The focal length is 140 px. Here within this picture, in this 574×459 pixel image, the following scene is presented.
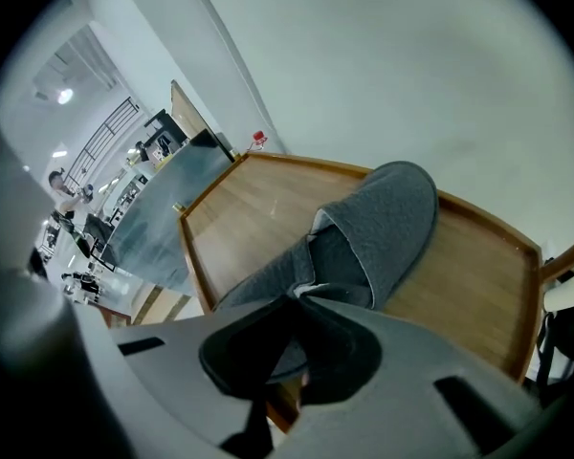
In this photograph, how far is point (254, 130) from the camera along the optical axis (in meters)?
0.402

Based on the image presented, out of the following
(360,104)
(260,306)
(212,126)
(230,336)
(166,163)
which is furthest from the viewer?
(212,126)

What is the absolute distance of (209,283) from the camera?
0.664ft

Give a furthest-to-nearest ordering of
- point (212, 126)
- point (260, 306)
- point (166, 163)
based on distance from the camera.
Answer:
point (212, 126) → point (166, 163) → point (260, 306)

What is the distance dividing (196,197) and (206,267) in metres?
0.253

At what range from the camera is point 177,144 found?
452mm

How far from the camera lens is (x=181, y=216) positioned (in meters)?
0.352

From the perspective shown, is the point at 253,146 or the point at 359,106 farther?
the point at 253,146

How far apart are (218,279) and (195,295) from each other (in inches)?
19.73

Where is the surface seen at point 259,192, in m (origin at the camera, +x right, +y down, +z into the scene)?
(-0.055, -0.074, 0.279)

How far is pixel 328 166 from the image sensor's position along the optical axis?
0.756ft

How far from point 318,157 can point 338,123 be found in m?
0.143

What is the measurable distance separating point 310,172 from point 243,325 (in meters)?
0.248

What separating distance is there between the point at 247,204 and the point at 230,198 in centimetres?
6.9

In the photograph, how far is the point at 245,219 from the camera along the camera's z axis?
0.253 metres

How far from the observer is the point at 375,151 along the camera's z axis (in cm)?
27.6

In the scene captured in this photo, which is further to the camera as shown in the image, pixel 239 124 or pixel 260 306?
pixel 239 124

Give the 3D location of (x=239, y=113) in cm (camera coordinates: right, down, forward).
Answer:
(-14.7, -34.9, 34.8)

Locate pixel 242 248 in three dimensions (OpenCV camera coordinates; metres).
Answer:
(-0.069, 0.029, 0.218)

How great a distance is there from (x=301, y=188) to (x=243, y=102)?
36.4 cm

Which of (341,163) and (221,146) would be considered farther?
(221,146)

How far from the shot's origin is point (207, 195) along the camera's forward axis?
37.5cm

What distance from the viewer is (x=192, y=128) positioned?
470mm
